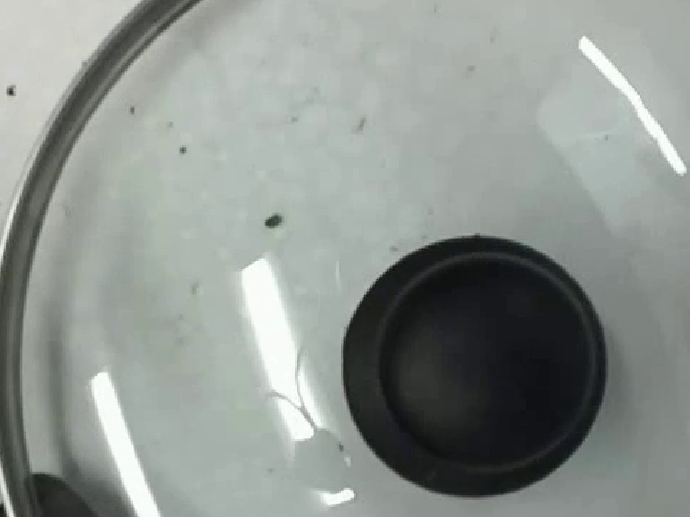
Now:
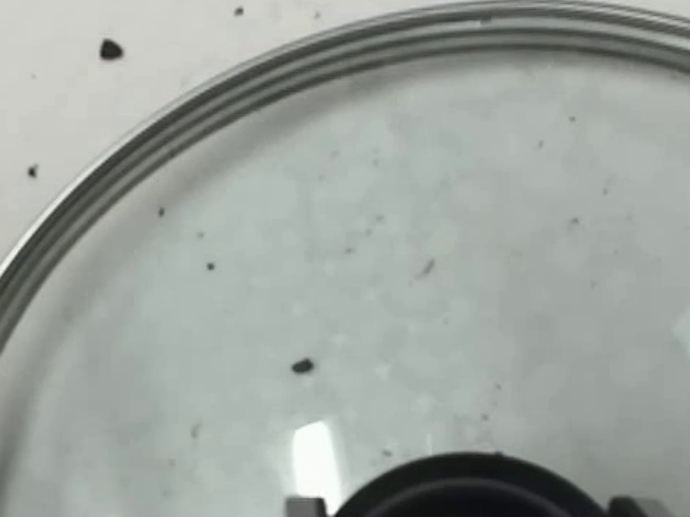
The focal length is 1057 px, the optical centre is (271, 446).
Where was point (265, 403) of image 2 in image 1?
[248, 257]
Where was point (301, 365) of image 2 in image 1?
[272, 220]
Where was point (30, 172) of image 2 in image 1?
[9, 91]
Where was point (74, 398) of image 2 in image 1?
[87, 278]
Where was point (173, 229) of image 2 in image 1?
[144, 123]
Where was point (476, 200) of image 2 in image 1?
[390, 62]
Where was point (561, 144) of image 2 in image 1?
[451, 5]
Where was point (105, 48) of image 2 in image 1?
out of view
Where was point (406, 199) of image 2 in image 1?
[334, 69]
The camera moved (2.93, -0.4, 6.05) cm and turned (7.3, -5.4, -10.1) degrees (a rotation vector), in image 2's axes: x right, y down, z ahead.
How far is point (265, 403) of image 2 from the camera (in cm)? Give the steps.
In image 1: (248, 257)
Lens distortion: small
Corrected for the turn = (248, 257) rotated by (-7.3, 5.4, 10.1) degrees = (368, 400)
Disparity in x = 368 - 265 = 103 px
Pixels from centre = 368 - 271 = 97 px
Depth = (focal length * move right - pixels from centre * move ahead) / disparity = (1057 * 2.93 - 97 * 6.05) / 103 = (3097.01 - 586.85) / 103 = 2510.16 / 103 = 24.4 cm
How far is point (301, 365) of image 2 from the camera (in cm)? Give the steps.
In image 1: (272, 220)
Lens distortion: small
Corrected for the turn = (272, 220) rotated by (-7.3, 5.4, 10.1) degrees = (398, 369)
Disparity in x = 398 - 301 = 97 px
Pixels from centre = 398 - 271 = 127 px
Depth = (focal length * move right - pixels from centre * move ahead) / disparity = (1057 * 2.93 - 127 * 6.05) / 97 = (3097.01 - 768.35) / 97 = 2328.66 / 97 = 24.0 cm
